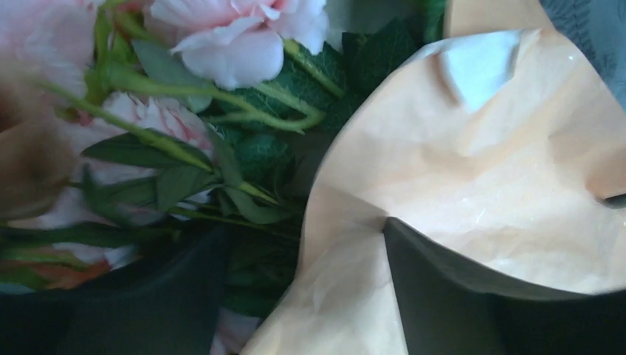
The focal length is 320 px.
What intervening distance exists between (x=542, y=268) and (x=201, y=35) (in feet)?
0.669

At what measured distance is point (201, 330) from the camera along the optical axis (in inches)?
4.19

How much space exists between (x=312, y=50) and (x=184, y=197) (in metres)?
0.068

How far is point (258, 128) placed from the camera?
115mm

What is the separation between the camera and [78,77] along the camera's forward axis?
0.094 metres

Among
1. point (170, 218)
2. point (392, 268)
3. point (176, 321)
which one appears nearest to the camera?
point (176, 321)

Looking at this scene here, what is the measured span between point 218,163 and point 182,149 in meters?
0.013

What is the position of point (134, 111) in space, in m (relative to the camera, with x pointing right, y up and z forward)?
(-0.057, 0.022, 0.099)

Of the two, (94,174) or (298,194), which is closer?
(94,174)

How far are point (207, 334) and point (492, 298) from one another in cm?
9.4

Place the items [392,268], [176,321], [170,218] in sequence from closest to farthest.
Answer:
[176,321] < [170,218] < [392,268]

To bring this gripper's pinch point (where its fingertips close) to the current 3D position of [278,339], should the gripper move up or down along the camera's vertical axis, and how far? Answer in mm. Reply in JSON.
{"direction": "down", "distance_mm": 43}

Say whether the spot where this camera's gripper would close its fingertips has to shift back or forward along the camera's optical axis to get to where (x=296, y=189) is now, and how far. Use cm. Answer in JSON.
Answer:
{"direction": "back", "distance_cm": 2.0}

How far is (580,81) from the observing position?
15.2 centimetres

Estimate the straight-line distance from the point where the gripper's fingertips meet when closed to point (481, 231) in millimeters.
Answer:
86

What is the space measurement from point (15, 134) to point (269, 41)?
0.080 metres

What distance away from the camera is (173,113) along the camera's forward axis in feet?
0.341

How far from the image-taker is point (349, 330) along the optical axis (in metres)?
0.134

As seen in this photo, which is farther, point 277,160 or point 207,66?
point 277,160

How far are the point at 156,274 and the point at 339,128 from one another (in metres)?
0.079

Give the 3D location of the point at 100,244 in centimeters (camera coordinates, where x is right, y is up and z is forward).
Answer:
(-7.0, -2.1, 10.2)

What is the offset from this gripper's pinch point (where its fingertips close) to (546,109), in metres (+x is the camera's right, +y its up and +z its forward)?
(0.114, 0.053, 0.001)

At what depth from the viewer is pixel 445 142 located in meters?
0.131

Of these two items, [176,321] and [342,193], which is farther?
[342,193]

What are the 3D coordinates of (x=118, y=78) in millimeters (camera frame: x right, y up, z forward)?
(-60, 31, 96)

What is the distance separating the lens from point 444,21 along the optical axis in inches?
4.73

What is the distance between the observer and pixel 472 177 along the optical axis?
14.6cm
